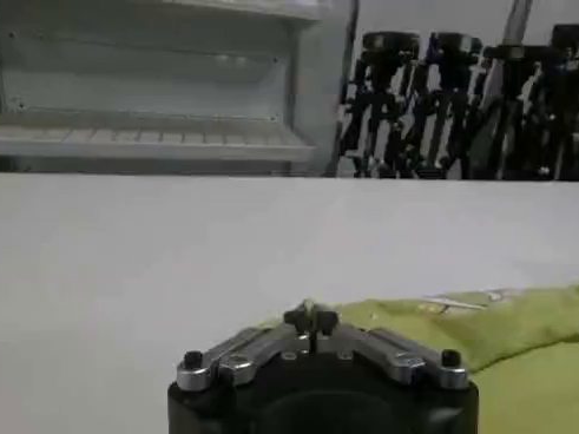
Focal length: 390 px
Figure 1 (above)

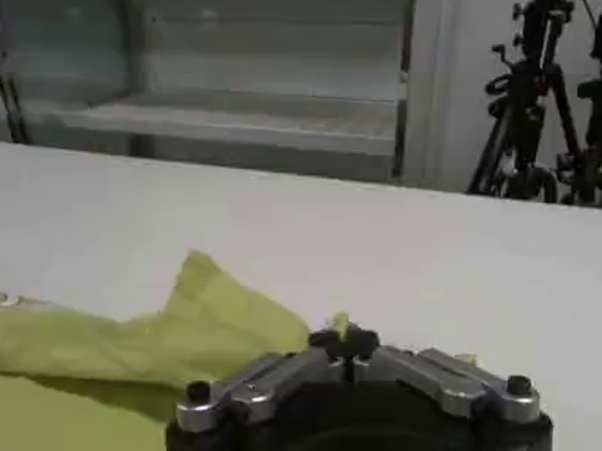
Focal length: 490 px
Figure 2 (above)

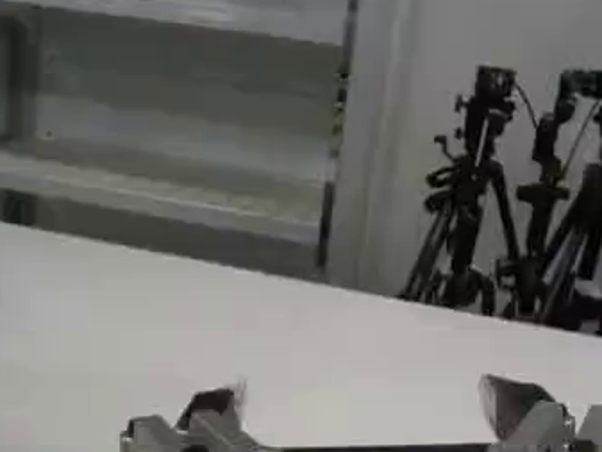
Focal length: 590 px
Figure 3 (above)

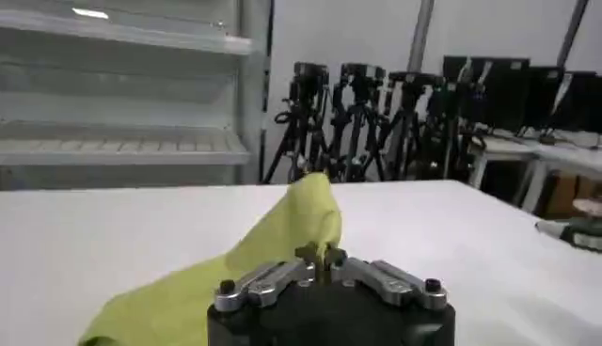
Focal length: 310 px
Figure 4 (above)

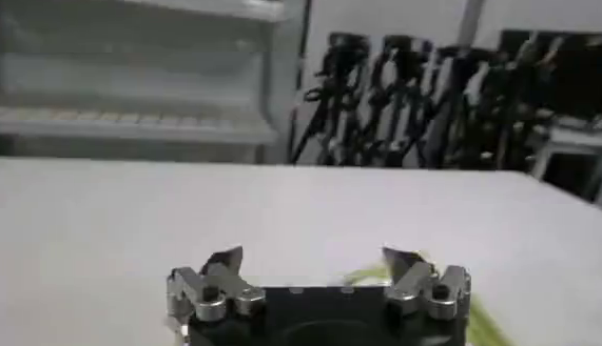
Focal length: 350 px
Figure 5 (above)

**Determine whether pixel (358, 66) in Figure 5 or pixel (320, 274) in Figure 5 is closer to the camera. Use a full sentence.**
In the depth comparison of pixel (358, 66) in Figure 5 and pixel (320, 274) in Figure 5, the closer one is pixel (320, 274) in Figure 5.

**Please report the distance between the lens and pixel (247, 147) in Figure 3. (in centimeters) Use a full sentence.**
Pixel (247, 147) in Figure 3 is at a depth of 152.1 centimetres.

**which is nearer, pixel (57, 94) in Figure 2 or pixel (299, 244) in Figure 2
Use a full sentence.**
Between pixel (57, 94) in Figure 2 and pixel (299, 244) in Figure 2, the one closer to the camera is pixel (299, 244) in Figure 2.

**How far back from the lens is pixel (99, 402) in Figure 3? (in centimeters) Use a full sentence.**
From where the picture was taken, pixel (99, 402) in Figure 3 is about 41.1 centimetres away.

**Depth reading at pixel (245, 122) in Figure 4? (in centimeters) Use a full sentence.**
Seen from the camera, pixel (245, 122) in Figure 4 lies at a depth of 123.4 centimetres.

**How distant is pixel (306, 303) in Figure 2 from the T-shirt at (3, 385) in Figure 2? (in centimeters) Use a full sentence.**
The Euclidean distance from the T-shirt at (3, 385) in Figure 2 to pixel (306, 303) in Figure 2 measures 20.1 centimetres.

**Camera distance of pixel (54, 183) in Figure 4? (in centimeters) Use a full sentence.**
The photo places pixel (54, 183) in Figure 4 at a depth of 120.6 centimetres.

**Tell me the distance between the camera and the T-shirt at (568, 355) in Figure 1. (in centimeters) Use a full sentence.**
The distance between the lens and the T-shirt at (568, 355) in Figure 1 is 27.7 centimetres.

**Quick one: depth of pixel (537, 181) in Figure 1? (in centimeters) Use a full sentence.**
Relative to the camera, pixel (537, 181) in Figure 1 sits at a depth of 136.8 centimetres.

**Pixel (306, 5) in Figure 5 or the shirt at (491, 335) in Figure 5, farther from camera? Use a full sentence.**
Of pixel (306, 5) in Figure 5 and the shirt at (491, 335) in Figure 5, the one sitting further away is pixel (306, 5) in Figure 5.

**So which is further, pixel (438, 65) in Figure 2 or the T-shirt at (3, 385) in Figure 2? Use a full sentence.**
In terms of distance to the camera, between pixel (438, 65) in Figure 2 and the T-shirt at (3, 385) in Figure 2 the larger belongs to pixel (438, 65) in Figure 2.

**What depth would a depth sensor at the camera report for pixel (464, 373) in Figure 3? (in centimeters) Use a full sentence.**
The scene depth at pixel (464, 373) in Figure 3 is 49.5 centimetres.

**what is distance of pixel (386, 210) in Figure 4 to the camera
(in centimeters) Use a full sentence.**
Measured from the camera, pixel (386, 210) in Figure 4 is 61.5 centimetres away.

